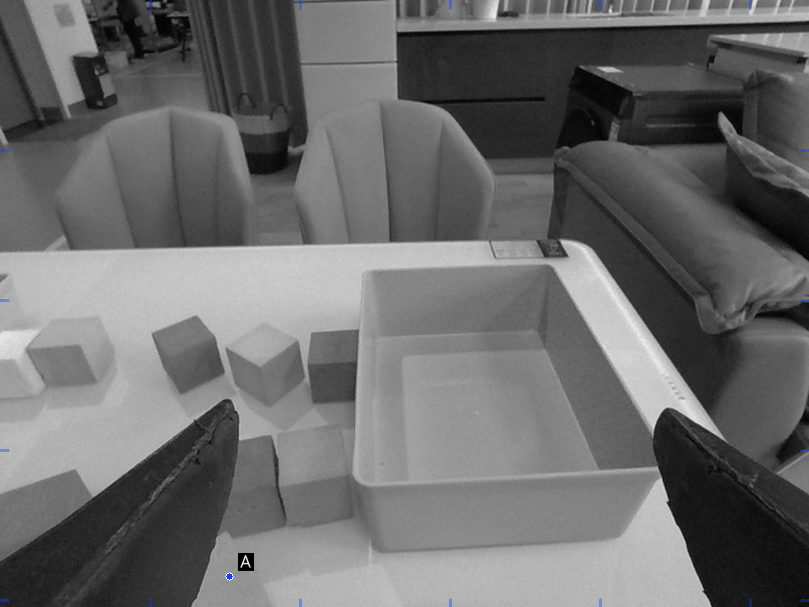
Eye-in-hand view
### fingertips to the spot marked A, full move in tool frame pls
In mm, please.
133 millimeters to the left, 271 millimeters down and 135 millimeters forward in the hand's frame.

